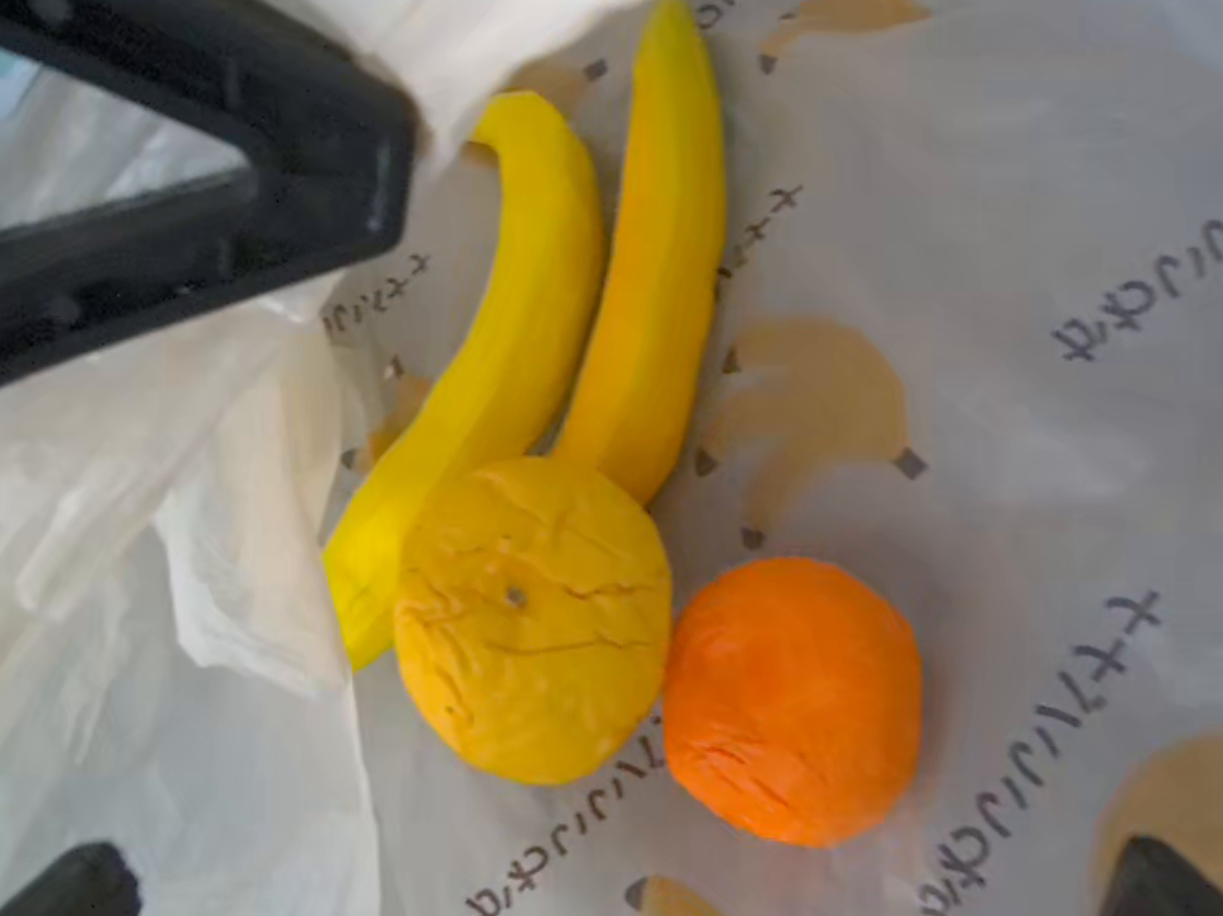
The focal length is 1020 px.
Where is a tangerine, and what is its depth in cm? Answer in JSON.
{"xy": [792, 705], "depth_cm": 22.3}
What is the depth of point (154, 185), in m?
0.100
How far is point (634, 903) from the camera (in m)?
0.256
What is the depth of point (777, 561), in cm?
24.5
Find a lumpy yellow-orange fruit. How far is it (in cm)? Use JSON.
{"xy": [532, 640], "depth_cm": 22.0}
